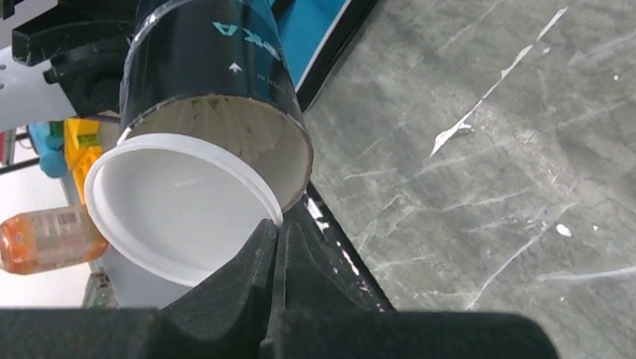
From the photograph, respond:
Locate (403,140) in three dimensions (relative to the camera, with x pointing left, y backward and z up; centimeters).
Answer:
(-5.8, -32.6, 2.7)

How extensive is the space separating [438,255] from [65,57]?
0.330 metres

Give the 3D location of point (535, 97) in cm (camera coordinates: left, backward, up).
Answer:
(-11.9, -25.9, 4.5)

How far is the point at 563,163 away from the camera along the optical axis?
0.253 metres

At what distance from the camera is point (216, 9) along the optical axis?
176 millimetres

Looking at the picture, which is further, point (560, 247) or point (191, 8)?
point (560, 247)

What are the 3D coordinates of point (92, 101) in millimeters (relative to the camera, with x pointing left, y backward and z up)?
(200, -401, 69)

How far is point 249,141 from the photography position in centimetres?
15.5

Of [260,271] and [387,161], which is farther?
[387,161]

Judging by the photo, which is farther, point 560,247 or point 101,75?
point 101,75

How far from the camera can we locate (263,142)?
15.9cm

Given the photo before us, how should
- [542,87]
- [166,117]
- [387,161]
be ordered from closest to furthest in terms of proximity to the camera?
[166,117] → [542,87] → [387,161]

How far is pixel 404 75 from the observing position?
1.046ft

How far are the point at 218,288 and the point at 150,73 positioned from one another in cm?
9.4

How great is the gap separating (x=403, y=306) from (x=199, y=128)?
0.245 meters

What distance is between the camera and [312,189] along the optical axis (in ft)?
1.305

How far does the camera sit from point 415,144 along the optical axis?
1.044 ft

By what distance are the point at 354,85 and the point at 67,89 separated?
9.62 inches

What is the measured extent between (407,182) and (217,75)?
8.01 inches

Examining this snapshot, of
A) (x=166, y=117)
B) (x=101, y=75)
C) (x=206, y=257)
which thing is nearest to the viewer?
(x=166, y=117)

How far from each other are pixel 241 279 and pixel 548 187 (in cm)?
21.9

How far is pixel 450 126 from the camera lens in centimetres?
29.8

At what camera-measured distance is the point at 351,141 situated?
1.182 feet
